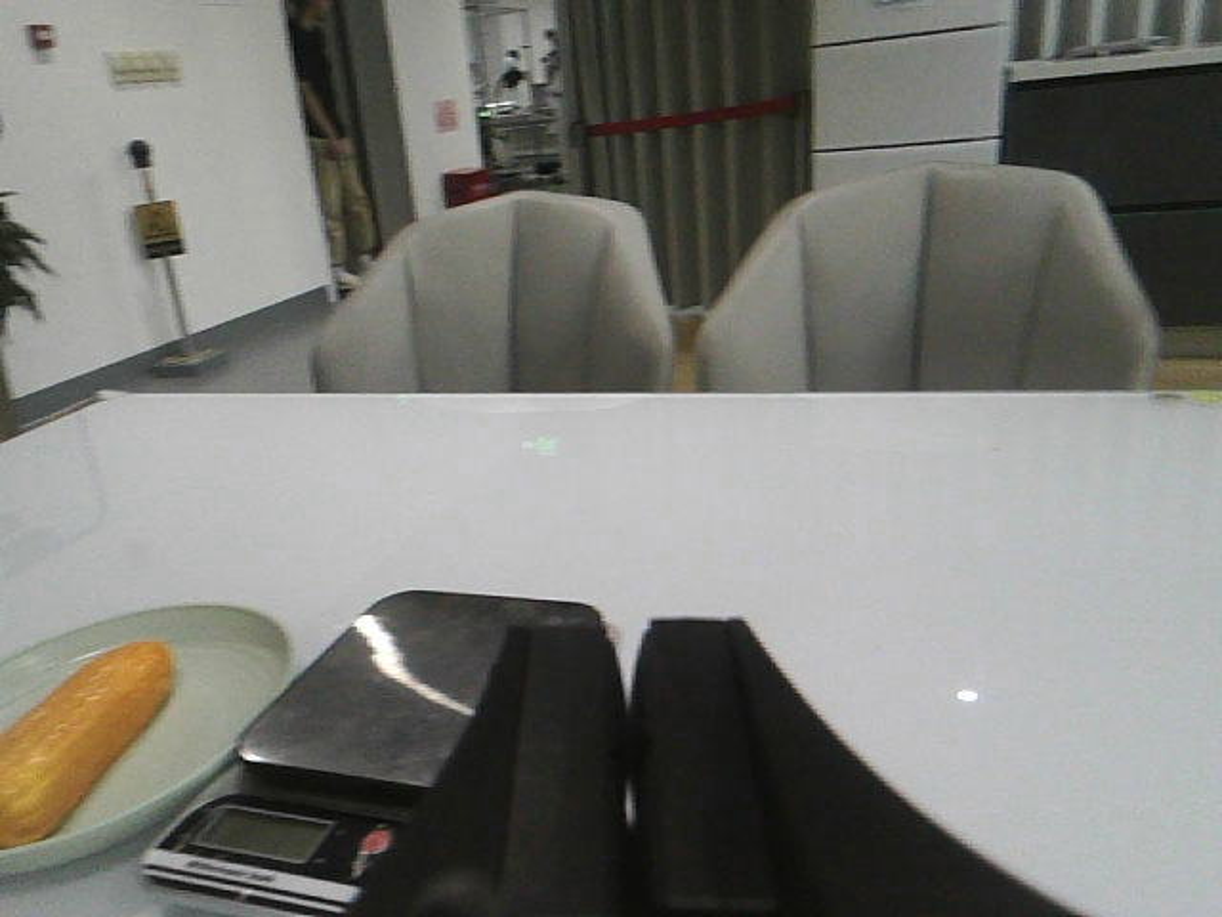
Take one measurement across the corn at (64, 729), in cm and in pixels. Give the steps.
Actual size: about 4.3 cm
Edges: (38, 706), (107, 766)
Size in pixels = sqrt((107 - 38)^2 + (766 - 706)^2) = 91 px
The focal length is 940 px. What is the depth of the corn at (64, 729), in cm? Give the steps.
Depth = focal length * actual size / size in pixels = 940 * 4.3 / 91 = 44.4 cm
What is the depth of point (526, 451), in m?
0.820
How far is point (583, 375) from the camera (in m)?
1.216
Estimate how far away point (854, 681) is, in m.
0.473
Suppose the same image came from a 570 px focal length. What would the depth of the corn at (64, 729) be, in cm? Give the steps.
Depth = focal length * actual size / size in pixels = 570 * 4.3 / 91 = 26.9 cm
